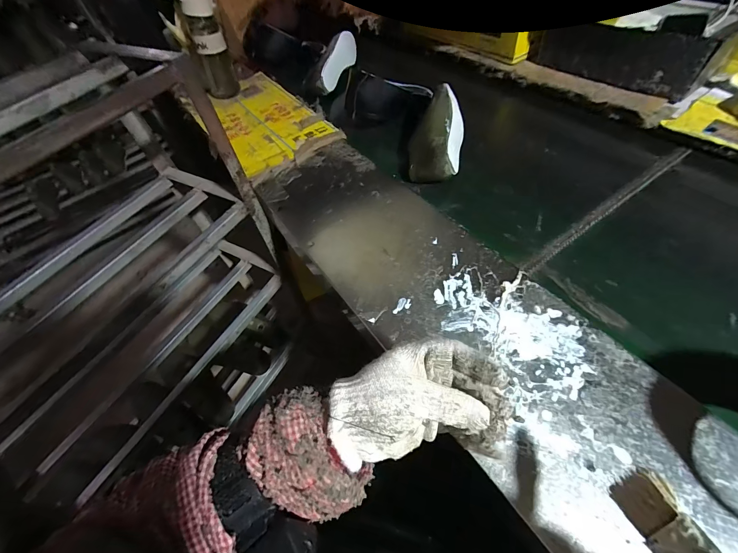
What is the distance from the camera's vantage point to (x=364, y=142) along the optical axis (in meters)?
0.760

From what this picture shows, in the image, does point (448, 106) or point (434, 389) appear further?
point (448, 106)

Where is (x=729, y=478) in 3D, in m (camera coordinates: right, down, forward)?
(0.325, 0.183, 0.288)

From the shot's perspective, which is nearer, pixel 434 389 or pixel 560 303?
pixel 434 389

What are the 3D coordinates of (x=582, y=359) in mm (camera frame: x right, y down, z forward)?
(243, 95, 363)

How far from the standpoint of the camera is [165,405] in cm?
55.9

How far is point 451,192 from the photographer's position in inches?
22.90

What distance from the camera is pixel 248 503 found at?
231 mm

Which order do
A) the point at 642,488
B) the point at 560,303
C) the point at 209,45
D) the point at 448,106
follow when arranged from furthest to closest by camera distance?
the point at 209,45 → the point at 448,106 → the point at 560,303 → the point at 642,488

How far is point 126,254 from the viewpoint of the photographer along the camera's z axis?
52.5cm

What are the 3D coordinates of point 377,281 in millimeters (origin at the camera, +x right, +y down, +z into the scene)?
(13, 6, 450)

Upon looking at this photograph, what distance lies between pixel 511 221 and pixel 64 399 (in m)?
0.882

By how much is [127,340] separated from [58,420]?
0.172 metres

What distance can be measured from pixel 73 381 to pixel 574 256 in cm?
91.2

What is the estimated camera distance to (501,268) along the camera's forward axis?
447 millimetres

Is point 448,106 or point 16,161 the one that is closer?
point 16,161

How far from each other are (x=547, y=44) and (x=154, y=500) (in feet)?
3.405

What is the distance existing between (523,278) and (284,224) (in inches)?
14.97

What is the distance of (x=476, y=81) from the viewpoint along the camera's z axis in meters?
0.863

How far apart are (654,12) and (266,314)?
1137mm

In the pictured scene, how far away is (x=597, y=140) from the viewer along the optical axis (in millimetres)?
621

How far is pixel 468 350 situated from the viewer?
0.851 ft

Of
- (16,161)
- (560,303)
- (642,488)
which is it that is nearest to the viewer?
(642,488)
